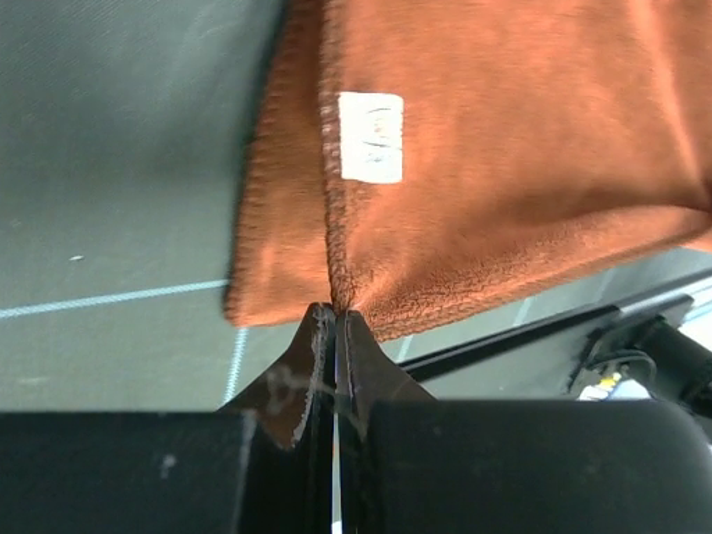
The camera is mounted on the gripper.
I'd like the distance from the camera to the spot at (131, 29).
about 134 mm
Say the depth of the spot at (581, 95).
about 244 mm
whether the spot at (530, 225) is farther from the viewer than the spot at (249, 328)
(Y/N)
Y
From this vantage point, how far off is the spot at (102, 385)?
about 191 mm
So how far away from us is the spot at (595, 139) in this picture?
about 261 mm
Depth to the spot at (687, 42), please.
about 267 mm
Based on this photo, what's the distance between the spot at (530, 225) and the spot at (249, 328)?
about 136 mm
